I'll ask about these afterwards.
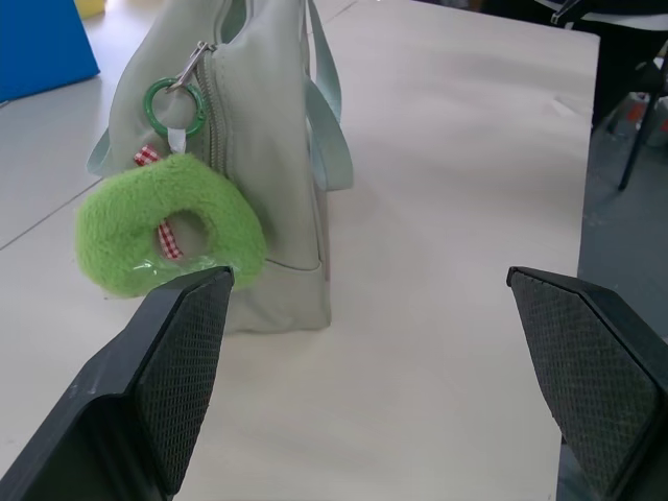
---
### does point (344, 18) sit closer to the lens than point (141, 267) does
No.

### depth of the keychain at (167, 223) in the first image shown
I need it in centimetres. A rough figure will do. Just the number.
16

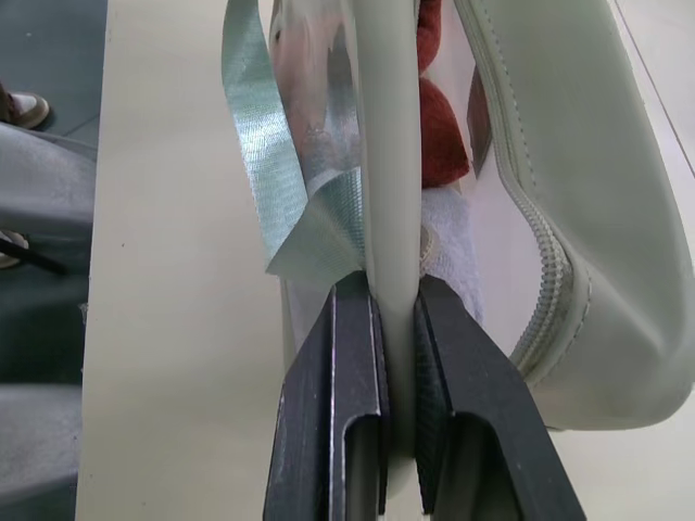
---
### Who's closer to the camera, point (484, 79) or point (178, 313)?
point (484, 79)

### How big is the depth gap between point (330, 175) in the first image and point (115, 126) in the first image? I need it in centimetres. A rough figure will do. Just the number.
8

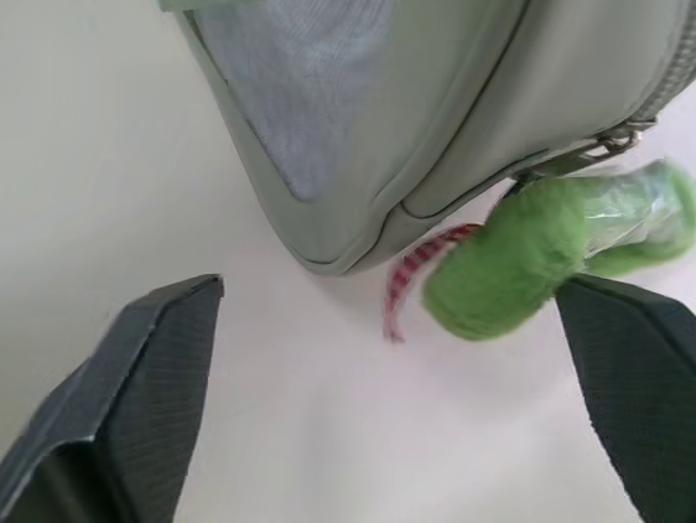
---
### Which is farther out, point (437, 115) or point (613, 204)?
point (613, 204)

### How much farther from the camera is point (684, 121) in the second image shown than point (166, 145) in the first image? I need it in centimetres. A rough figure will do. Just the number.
18

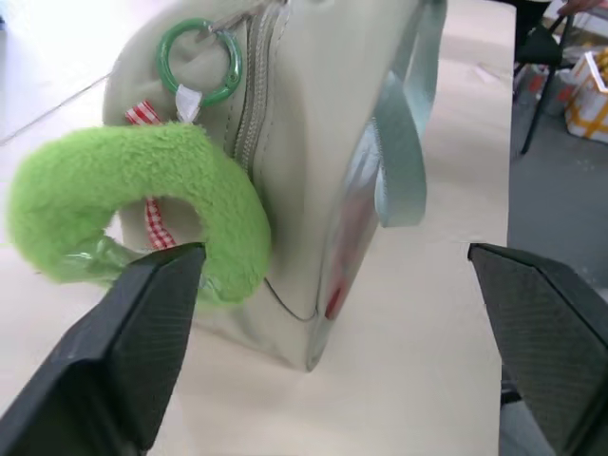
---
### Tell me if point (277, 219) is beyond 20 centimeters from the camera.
No.

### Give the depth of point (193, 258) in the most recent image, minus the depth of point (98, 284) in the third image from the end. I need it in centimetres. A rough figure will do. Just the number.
-13

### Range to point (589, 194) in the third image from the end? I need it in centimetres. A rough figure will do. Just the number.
10

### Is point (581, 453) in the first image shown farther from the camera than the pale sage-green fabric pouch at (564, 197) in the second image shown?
No.

